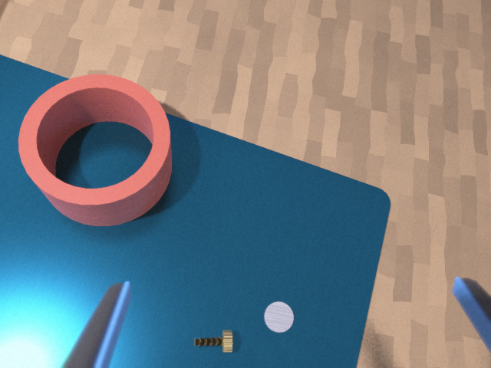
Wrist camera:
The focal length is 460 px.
gripper tip distance to the bolt = 22.3 cm
the spot at (x=311, y=280) or the spot at (x=221, y=70) closer to end-of-arm tool = the spot at (x=311, y=280)
sideways move to the roll of tape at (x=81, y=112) = 13.1 cm left
Camera frame vertical offset sign from the gripper axis for the coin = down
TCP line-up move for the spot at (x=245, y=355) = 0.9 cm left / 18.0 cm down
remaining stroke from the jaw tips to the roll of tape = 25.2 cm
